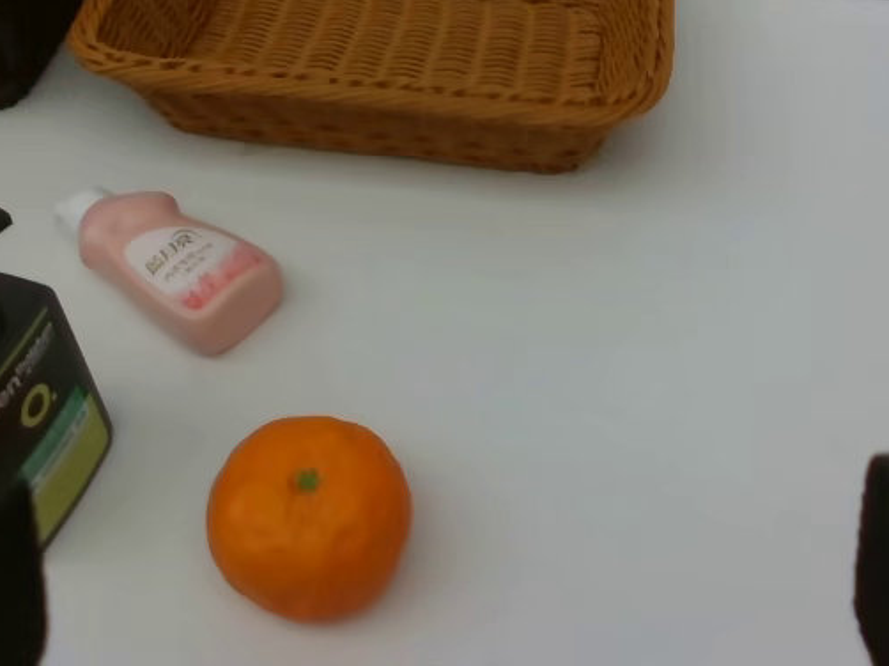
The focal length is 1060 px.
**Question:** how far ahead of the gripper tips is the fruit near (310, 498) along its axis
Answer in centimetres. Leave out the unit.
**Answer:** 20.5

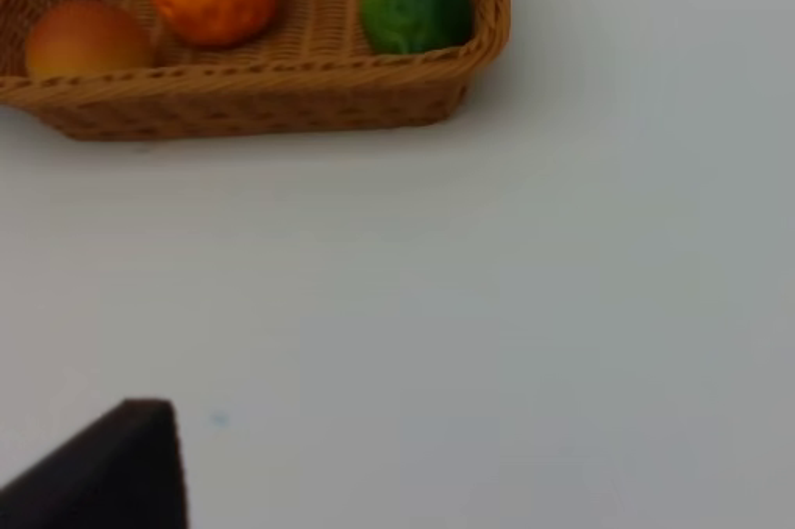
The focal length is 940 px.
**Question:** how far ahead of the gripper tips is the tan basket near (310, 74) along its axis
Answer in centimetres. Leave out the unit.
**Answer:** 36.6

